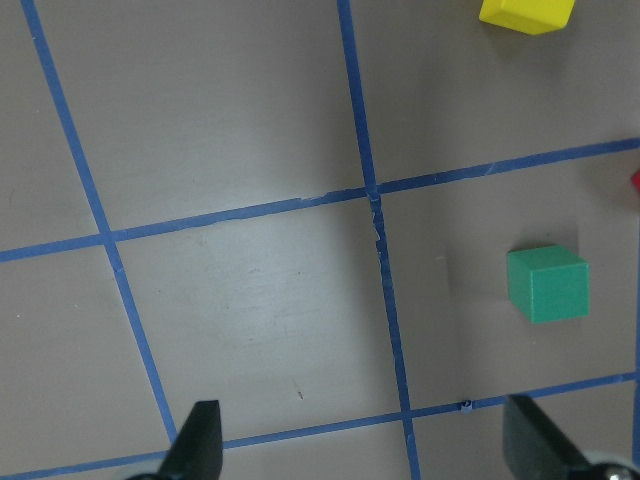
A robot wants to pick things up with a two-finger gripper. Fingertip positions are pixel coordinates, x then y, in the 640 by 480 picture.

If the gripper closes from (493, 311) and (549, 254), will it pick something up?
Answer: No

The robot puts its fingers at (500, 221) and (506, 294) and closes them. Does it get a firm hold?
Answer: No

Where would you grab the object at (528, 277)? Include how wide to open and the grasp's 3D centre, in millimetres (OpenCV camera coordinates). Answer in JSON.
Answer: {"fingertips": [[495, 298], [589, 256]], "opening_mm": 87, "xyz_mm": [195, 32, 411]}

